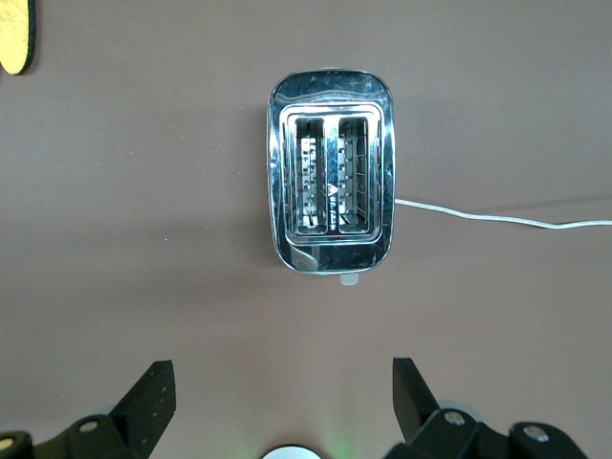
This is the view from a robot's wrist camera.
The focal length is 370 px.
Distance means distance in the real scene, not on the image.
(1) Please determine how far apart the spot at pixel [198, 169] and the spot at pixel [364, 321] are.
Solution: 0.397 m.
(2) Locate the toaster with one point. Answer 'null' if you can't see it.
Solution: [330, 169]
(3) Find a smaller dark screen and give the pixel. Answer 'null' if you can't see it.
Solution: null
